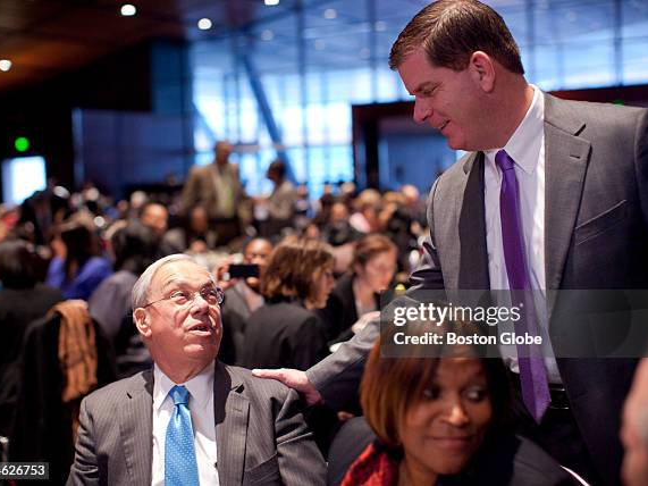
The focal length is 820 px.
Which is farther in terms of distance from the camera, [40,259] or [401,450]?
[40,259]

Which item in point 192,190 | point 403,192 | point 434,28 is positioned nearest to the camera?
point 434,28

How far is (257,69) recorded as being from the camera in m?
14.4

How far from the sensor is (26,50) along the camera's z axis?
13.1ft

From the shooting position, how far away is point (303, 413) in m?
2.09

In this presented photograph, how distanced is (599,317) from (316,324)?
1813mm

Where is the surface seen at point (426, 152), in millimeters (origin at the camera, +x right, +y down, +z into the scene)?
(1392, -1229, 11175)

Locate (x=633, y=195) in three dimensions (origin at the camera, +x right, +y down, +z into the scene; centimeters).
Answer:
(59, -9, 157)

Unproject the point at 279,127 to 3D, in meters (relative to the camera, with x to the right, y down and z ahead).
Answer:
(-0.88, -2.29, 16.28)

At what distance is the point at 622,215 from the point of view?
157 cm

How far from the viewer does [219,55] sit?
13035mm

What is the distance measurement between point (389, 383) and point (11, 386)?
3.36m

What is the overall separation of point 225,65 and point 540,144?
1310cm

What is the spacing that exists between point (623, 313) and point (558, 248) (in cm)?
17

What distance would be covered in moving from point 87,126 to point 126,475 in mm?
14055

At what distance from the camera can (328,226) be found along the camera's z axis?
6.86 m

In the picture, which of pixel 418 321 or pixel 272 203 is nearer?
pixel 418 321

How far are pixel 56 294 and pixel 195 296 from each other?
8.53 feet

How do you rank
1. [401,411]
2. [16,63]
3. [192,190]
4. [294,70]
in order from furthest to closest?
[294,70]
[192,190]
[16,63]
[401,411]

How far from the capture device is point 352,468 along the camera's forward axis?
1.52m

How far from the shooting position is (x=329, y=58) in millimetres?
13493

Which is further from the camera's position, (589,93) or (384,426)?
(589,93)

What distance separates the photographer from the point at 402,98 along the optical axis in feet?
19.4
